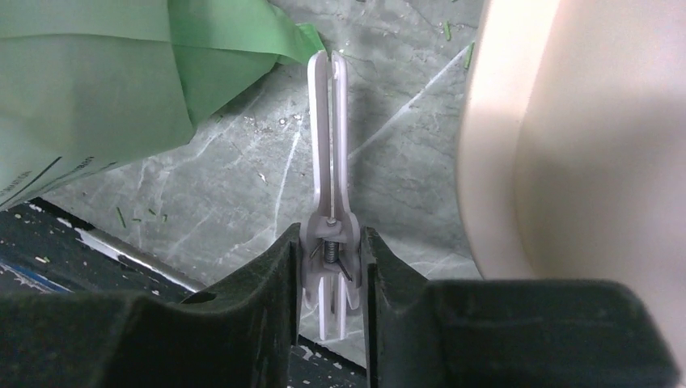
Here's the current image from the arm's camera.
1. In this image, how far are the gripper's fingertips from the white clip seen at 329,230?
Around 0.3in.
